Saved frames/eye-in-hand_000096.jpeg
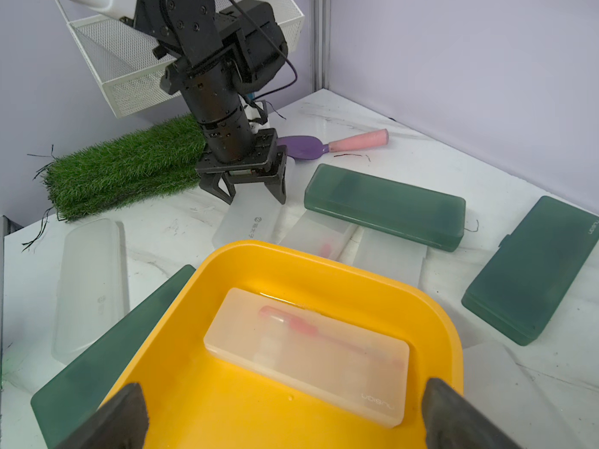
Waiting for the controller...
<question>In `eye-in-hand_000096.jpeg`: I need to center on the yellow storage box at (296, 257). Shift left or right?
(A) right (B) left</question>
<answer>A</answer>
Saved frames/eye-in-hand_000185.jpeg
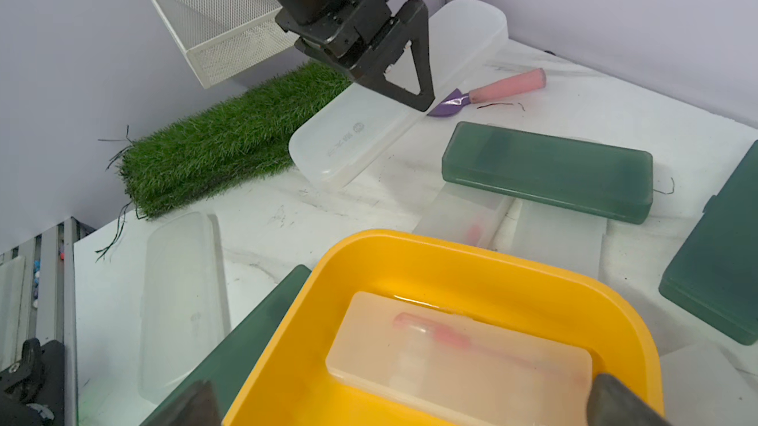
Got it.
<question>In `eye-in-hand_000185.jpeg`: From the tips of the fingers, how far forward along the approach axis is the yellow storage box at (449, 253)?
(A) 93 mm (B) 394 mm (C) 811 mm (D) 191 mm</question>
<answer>D</answer>
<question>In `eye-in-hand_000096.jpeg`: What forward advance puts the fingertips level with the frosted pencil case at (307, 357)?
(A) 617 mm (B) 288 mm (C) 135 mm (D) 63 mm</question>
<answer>C</answer>
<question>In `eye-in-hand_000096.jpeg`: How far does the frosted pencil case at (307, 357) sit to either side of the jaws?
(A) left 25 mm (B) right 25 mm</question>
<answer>B</answer>
